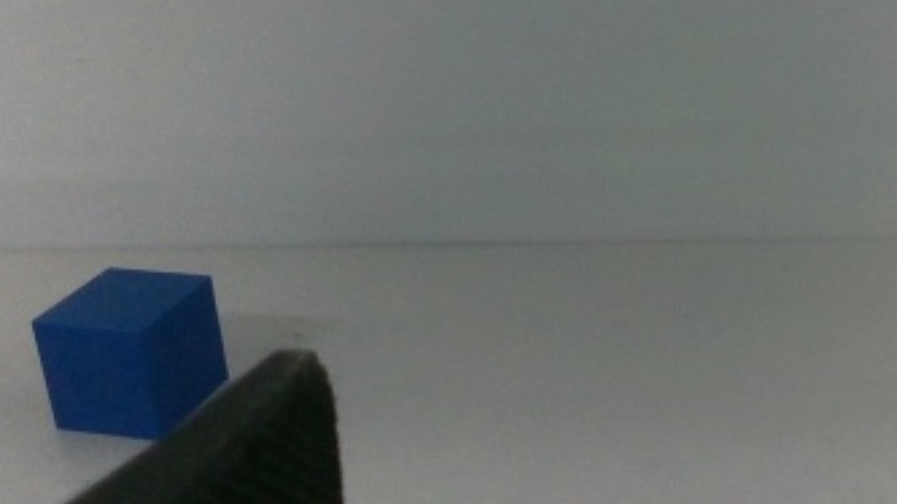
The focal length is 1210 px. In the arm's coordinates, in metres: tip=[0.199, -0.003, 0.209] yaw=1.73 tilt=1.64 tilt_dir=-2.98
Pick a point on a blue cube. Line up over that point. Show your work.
Blue cube: at (133, 346)
Going straight down, the gripper lands: below the image
Gap right in the image: about -0.217 m
Gap up in the image: about 0.329 m
Image right, in the arm's axes = (cos(yaw), sin(yaw)) = (cos(1.73), sin(1.73)) = (-0.159, 0.987)
Image up, in the arm's axes = (-sin(yaw), cos(yaw)) = (-0.987, -0.159)
Move = gap right * image right + gap up * image up = -0.217 * (-0.159, 0.987) + 0.329 * (-0.987, -0.159) = (-0.290, -0.266) m
New position = tip + move = (0.199, -0.003) + (-0.290, -0.266) = (-0.091, -0.269) m
Distance to move = sqrt((-0.290)^2 + (-0.266)^2) = 0.394 m
Already lined up (within 0.02 m)? 0.394 >= 0.02, so no
